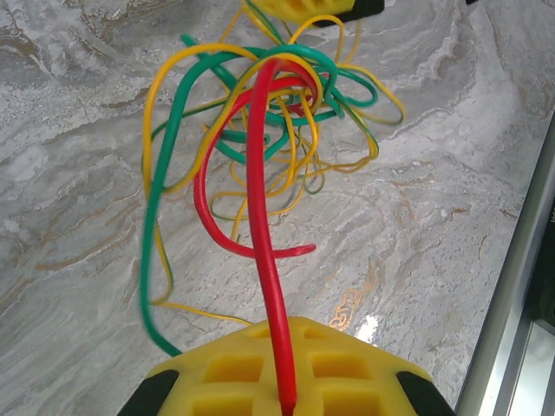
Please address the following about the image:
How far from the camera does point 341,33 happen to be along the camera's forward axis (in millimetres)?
270

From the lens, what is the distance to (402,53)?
284mm

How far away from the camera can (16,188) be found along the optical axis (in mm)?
189

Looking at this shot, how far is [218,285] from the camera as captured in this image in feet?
0.64

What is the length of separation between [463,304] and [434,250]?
39mm

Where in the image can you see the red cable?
(260, 199)

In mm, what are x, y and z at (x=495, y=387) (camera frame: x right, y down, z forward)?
(132, 111, 208)

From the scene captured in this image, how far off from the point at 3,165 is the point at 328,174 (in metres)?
0.19

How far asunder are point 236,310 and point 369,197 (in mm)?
116

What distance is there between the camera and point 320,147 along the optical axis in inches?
9.35

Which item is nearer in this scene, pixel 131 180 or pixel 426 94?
pixel 131 180

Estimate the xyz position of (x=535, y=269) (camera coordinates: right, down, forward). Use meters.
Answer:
(0.182, 0.043, 0.241)

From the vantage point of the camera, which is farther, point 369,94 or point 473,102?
point 473,102

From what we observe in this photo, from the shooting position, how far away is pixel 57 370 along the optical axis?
0.17 m

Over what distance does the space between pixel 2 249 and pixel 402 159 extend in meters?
0.25

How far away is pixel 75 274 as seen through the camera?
7.12 inches

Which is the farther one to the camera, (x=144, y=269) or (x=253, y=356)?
(x=144, y=269)

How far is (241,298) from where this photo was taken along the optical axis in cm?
19.5
